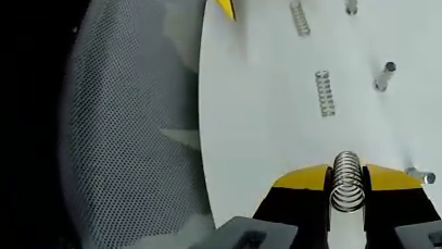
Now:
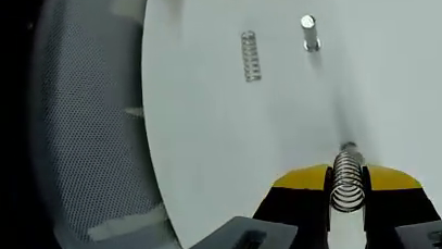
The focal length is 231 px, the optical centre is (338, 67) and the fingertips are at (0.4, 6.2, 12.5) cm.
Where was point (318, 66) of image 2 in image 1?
[384, 105]
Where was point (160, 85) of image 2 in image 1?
[221, 110]
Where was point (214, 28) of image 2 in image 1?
[285, 63]
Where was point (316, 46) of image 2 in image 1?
[385, 87]
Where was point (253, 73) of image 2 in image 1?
[329, 109]
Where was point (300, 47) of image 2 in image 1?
[369, 86]
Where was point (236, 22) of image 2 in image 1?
[308, 59]
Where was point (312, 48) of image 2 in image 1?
[381, 89]
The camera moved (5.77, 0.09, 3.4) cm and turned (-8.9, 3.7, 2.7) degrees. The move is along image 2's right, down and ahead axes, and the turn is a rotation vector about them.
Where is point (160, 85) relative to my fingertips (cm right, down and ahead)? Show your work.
In image 1: (221, 110)
Lens distortion: too large to triangulate
Depth by eye ≈ 21.5 cm
Right of the camera ≈ -21.3 cm
Down from the camera ≈ 2.2 cm
Offset = (right, down, depth) - fingertips = (-21.3, 2.2, 21.5) - (0.4, 6.2, 12.5) = (-21.7, -4.0, 9.0) cm
Would the fingertips close on that exact spot? no
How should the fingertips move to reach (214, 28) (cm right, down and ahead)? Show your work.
In image 1: (285, 63)
Lens distortion: too large to triangulate
Depth by eye ≈ 23.5 cm
Right of the camera ≈ -14.2 cm
Down from the camera ≈ -4.4 cm
Offset = (right, down, depth) - fingertips = (-14.2, -4.4, 23.5) - (0.4, 6.2, 12.5) = (-14.6, -10.6, 11.0) cm
Would the fingertips close on that exact spot? no
